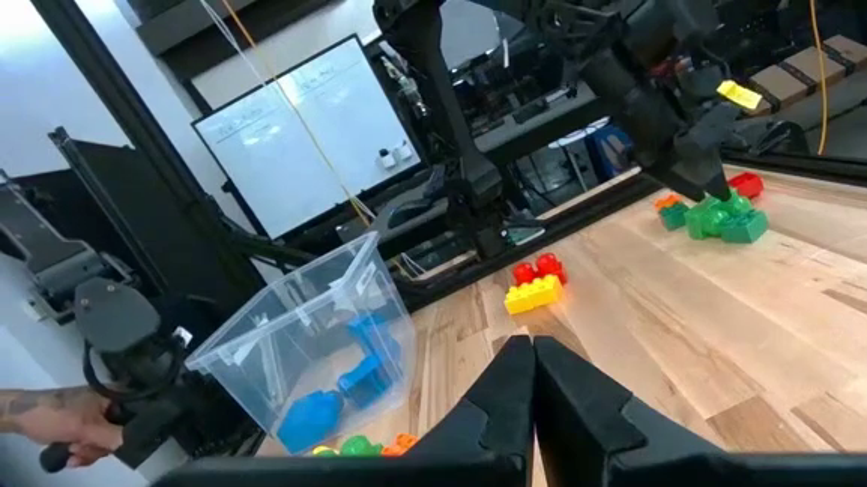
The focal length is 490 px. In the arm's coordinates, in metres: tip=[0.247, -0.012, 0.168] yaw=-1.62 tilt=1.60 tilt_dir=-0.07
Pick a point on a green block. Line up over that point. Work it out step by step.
Green block: at (743, 227)
Where the gripper would land: below the picture
Error right in the picture ≈ 0.193 m
Error up in the picture ≈ 0.373 m
Picture right, in the arm's axes = (cos(yaw), sin(yaw)) = (cos(-1.62), sin(-1.62)) = (-0.049, -0.999)
Picture up, in the arm's axes = (-sin(yaw), cos(yaw)) = (0.999, -0.049)
Move = error right · picture right + error up · picture up = 0.193 · (-0.049, -0.999) + 0.373 · (0.999, -0.049) = (0.363, -0.211) m
Goal = tip + move = (0.247, -0.012) + (0.363, -0.211) = (0.610, -0.223) m
Distance to move = √(0.363² + (-0.211)²) = 0.420 m
Lined up before the move (within 0.02 m)? 0.420 ≥ 0.02, so no
